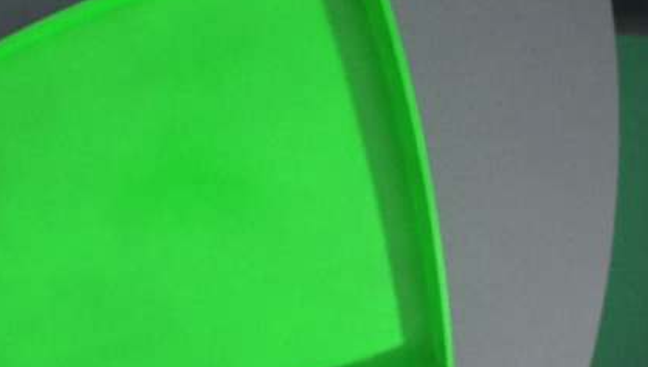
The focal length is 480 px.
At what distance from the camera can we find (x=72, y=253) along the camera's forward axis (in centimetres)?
19.5

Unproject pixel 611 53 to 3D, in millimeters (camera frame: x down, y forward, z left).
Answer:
(-81, 245, -172)

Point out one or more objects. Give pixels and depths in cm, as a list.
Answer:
- tray [165, 214]: 20.3 cm

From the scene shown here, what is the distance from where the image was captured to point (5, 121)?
173 millimetres

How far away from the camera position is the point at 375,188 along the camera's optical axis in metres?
0.23

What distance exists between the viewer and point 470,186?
0.24 metres

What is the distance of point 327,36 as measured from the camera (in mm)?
202

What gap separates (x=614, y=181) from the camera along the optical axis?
26.8cm

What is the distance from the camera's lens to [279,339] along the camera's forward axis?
0.767ft

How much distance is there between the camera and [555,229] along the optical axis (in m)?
0.26
